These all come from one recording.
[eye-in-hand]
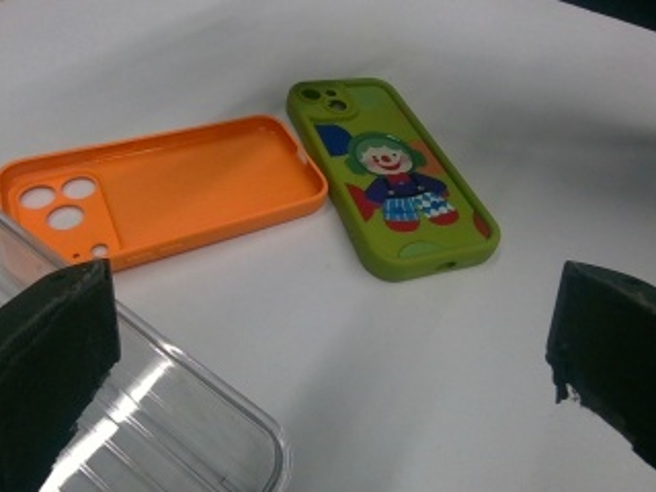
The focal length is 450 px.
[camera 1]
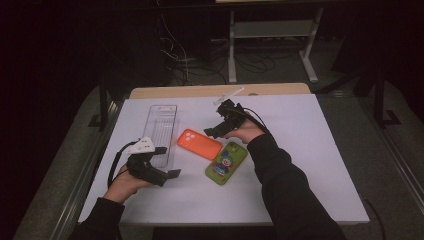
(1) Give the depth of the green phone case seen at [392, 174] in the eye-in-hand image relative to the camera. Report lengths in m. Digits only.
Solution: 0.247
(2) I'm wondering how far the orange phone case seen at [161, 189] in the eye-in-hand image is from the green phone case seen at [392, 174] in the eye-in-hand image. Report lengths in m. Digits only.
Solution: 0.125
